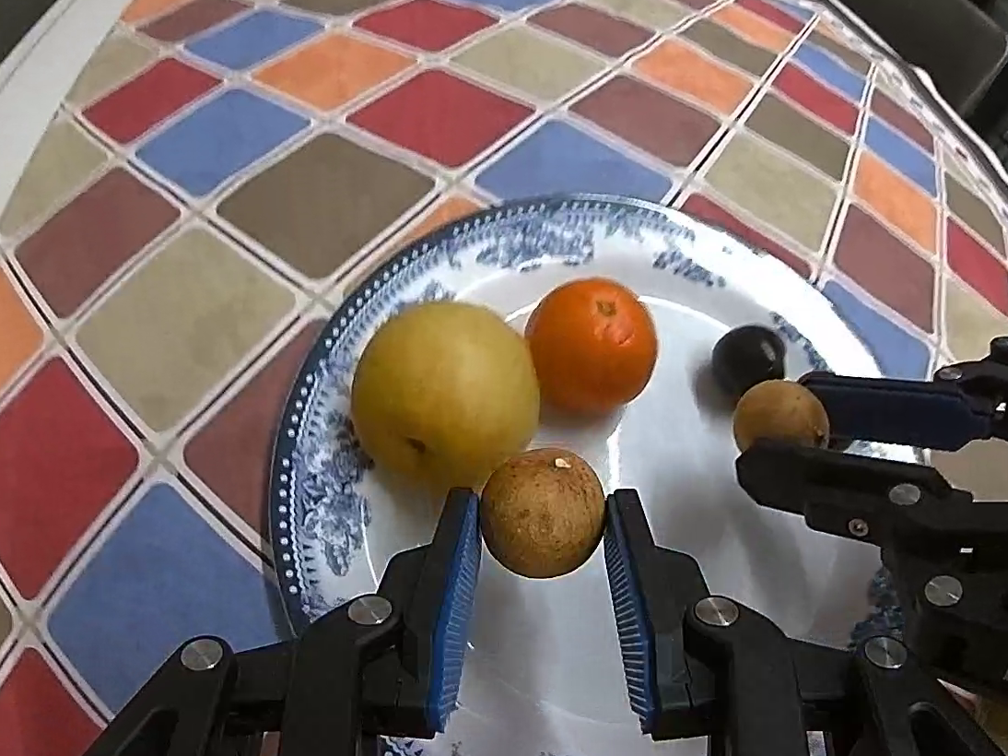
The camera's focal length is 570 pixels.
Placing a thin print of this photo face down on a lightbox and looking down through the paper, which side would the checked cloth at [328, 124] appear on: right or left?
Right.
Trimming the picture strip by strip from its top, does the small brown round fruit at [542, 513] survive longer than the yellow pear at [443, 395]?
Yes.
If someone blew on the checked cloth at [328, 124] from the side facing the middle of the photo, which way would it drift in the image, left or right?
Left.
